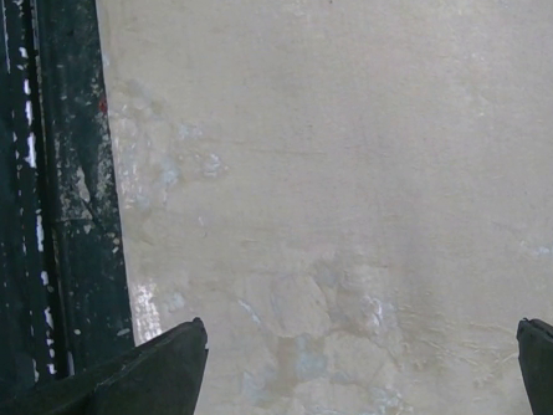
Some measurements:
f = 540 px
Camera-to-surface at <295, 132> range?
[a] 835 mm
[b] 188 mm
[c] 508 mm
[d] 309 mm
[d] 309 mm
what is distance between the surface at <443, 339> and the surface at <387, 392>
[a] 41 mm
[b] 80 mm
[a] 41 mm
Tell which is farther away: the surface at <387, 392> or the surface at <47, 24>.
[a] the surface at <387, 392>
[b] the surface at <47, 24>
[b] the surface at <47, 24>
